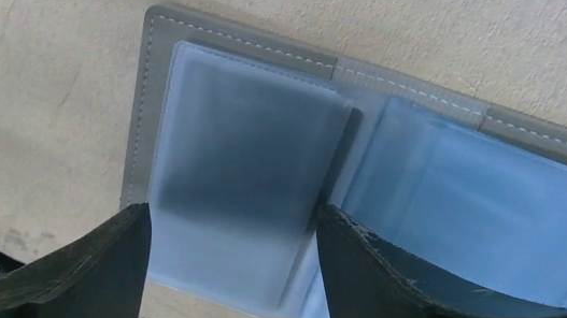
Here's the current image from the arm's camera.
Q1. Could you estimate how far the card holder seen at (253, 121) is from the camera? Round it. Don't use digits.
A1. Five inches.

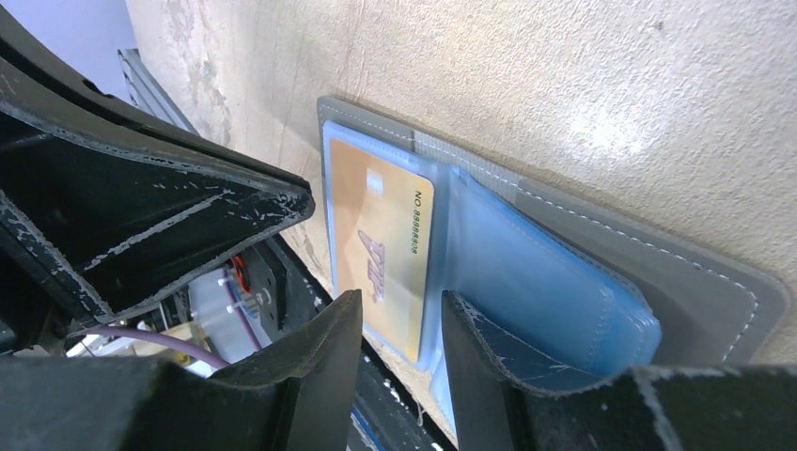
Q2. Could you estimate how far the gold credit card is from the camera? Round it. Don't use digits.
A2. Six inches.

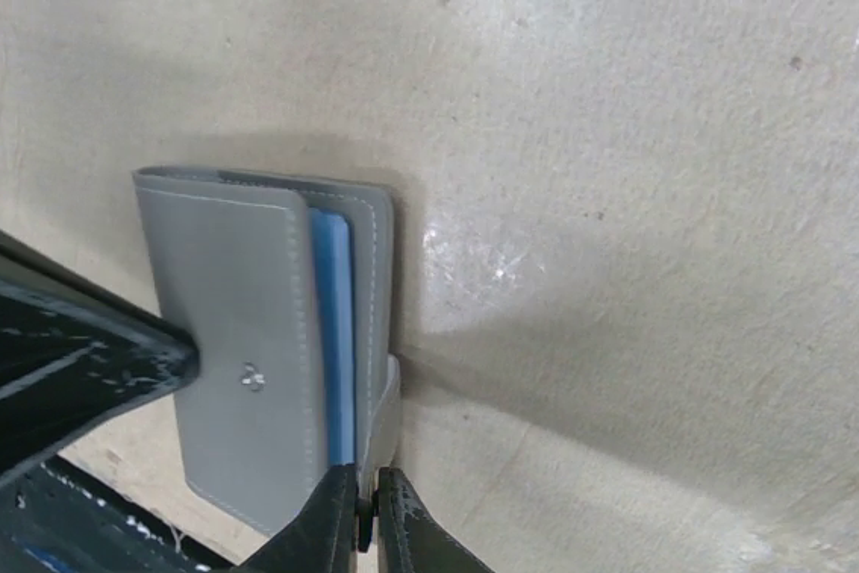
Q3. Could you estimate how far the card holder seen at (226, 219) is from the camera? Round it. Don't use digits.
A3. Six inches.

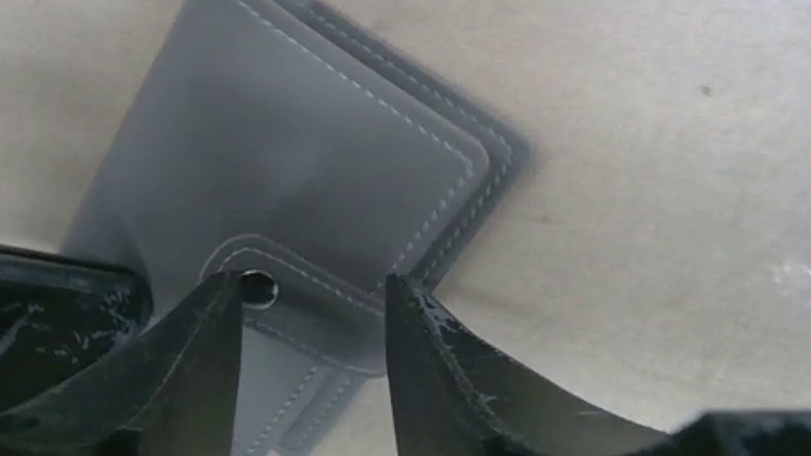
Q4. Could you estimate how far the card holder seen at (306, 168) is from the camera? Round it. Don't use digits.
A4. Six inches.

